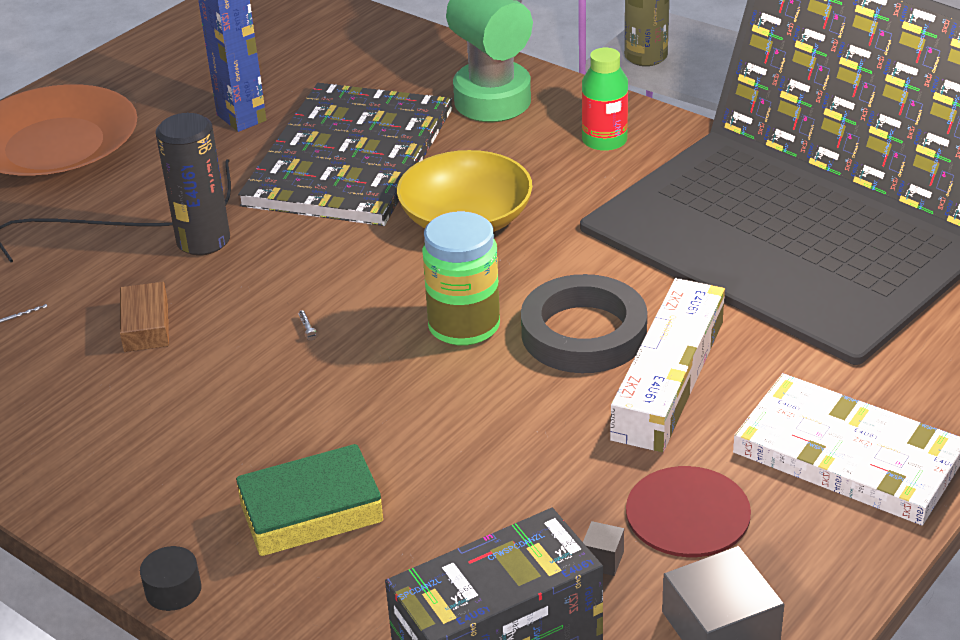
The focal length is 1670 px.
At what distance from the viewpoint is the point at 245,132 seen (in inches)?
71.08

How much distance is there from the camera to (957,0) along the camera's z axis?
2.162m

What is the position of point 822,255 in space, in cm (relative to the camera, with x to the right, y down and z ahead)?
(32.0, -6.0, 156.6)

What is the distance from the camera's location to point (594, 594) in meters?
1.191

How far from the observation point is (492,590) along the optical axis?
116.3 cm

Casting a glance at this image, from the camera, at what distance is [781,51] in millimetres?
1677

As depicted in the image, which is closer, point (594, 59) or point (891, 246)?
point (891, 246)

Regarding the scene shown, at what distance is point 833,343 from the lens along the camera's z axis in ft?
4.807

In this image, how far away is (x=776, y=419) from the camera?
4.520ft

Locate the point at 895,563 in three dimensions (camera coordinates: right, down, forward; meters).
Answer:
(0.316, 0.185, 1.275)

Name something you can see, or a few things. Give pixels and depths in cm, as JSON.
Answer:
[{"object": "jar", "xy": [461, 278], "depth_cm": 144.9}, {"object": "cap", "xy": [170, 578], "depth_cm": 125.9}]

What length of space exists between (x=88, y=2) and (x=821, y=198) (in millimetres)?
2238

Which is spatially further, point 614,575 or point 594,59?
point 594,59

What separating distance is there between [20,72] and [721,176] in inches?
77.96

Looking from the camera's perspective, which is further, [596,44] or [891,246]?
[596,44]

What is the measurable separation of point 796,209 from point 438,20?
6.045 feet

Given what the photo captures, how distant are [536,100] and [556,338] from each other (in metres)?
0.446

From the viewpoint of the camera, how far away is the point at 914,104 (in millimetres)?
1592
